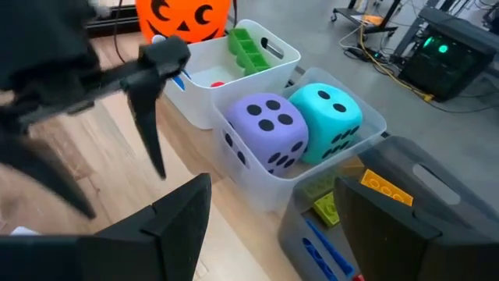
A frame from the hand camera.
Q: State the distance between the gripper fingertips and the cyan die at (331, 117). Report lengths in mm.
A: 214 millimetres
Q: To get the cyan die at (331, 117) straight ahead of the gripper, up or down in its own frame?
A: Down
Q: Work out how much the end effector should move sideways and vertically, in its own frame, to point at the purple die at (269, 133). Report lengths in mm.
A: Right 9 millimetres, then down 30 millimetres
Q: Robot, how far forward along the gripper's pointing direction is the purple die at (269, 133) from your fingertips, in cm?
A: 15 centimetres
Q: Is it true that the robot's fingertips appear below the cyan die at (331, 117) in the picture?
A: Yep
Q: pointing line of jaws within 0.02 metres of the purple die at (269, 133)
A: Nope
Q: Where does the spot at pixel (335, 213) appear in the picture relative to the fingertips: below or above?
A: Below
